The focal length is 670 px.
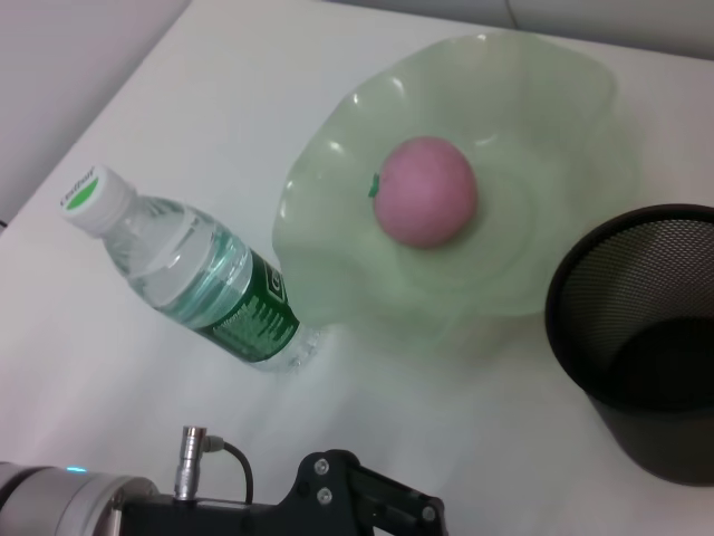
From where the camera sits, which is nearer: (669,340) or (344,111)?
(669,340)

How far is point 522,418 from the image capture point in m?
0.350

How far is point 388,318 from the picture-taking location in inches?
16.57

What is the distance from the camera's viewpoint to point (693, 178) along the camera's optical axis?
1.214ft

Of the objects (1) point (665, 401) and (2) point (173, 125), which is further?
(2) point (173, 125)

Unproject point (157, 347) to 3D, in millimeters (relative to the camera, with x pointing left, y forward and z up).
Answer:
(156, 512, -59)

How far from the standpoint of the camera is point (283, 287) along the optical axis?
409 millimetres

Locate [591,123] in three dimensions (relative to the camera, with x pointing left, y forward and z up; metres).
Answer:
(-0.123, 0.367, 0.079)

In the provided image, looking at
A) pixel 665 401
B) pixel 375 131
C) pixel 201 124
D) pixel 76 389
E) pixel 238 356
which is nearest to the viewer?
pixel 665 401

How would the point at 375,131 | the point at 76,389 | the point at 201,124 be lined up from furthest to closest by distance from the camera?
the point at 201,124 > the point at 76,389 > the point at 375,131

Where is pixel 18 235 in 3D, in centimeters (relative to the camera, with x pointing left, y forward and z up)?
(35.5, 70.0, 3.6)

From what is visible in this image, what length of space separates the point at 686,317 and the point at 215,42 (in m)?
0.545

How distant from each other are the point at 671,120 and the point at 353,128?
19.5 cm

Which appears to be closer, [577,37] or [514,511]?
[514,511]

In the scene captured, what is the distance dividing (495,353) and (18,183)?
595 mm

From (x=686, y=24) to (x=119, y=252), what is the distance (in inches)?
13.66

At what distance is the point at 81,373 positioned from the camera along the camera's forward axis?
1.775 feet

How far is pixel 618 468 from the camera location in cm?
31.7

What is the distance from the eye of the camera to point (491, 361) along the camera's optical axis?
374mm

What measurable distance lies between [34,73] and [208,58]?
0.600 ft

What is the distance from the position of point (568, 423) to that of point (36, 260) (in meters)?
0.534

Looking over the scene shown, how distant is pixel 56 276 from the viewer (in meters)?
0.628

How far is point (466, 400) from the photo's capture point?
14.54 inches
